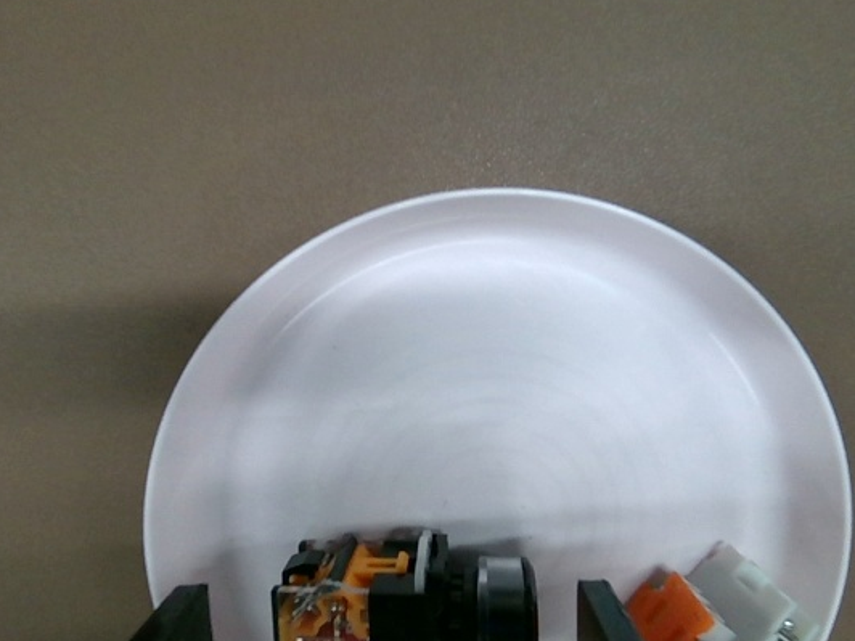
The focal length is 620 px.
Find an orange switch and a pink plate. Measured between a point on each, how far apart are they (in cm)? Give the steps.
Orange switch: pixel (407, 622), depth: about 15.3 cm
Pink plate: pixel (495, 381), depth: about 17.2 cm
Gap across the image: about 6.4 cm
Depth gap = 17.2 - 15.3 = 1.9 cm
Total distance = sqrt(gap across the image^2 + depth gap^2) = sqrt(6.4^2 + 1.9^2) = 6.7 cm
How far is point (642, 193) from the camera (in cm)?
16.7
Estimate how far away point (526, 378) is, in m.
0.17
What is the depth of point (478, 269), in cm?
16.5
